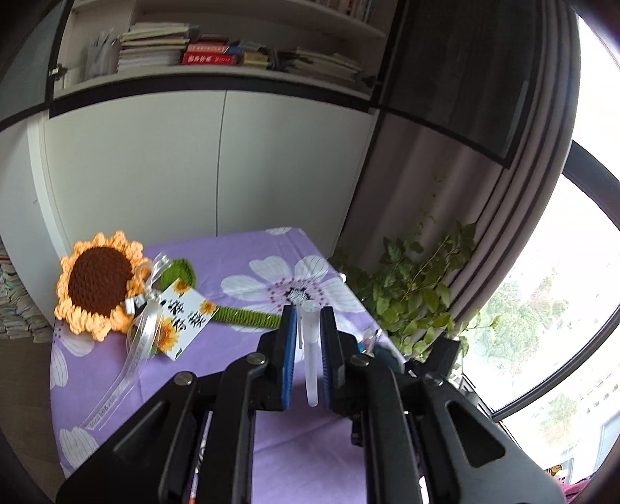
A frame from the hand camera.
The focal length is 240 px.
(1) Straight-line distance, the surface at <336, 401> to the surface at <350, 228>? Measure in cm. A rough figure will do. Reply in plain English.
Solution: Estimated: 105 cm.
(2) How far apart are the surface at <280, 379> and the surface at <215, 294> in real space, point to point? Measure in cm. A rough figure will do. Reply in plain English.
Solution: Somewhere around 35 cm.
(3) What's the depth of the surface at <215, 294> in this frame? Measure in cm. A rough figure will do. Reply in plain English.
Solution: Looks like 39 cm.
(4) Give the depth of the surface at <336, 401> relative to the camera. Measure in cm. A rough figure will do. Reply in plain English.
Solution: Maybe 7 cm.
